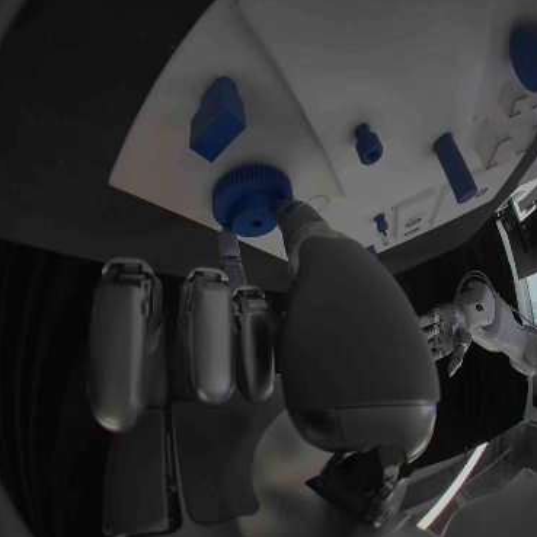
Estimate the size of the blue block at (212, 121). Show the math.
True span: about 2.6 cm
Edge pixels: (189, 147), (238, 95)
Span in pixels = sqrt((238 - 189)^2 + (147 - 95)^2) = 71 px
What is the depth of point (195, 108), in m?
0.079
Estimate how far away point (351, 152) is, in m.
0.103
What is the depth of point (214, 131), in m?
0.066
